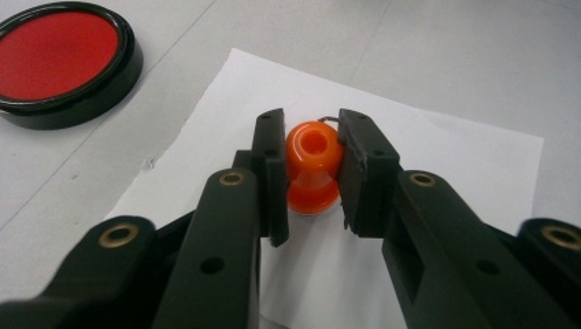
1. Verify: the surface at (554,23) has smaller depth from the camera than the surface at (461,91). Return a boolean.
false
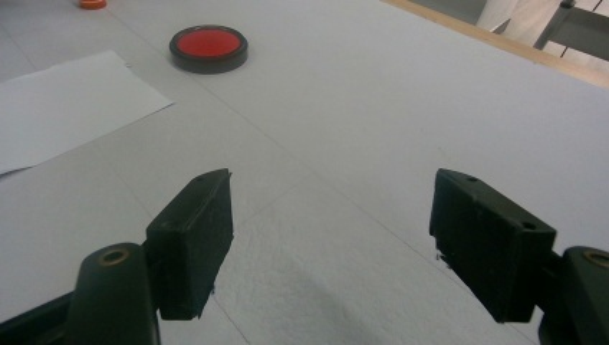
2. Verify: the surface at (530,151) has smaller depth from the camera than the surface at (207,48). Return a boolean.
true
